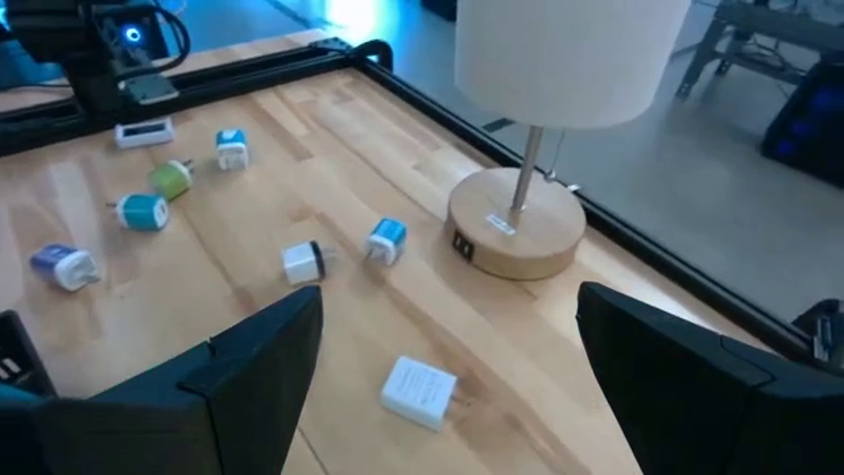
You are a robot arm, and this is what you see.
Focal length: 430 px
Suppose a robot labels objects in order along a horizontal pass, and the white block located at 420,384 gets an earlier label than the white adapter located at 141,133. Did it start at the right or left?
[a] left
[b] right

b

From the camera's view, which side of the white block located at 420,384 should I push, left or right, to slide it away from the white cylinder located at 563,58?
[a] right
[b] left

a

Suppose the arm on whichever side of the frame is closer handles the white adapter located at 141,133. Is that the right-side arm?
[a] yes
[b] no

b

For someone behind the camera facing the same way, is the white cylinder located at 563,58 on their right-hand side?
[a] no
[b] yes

b

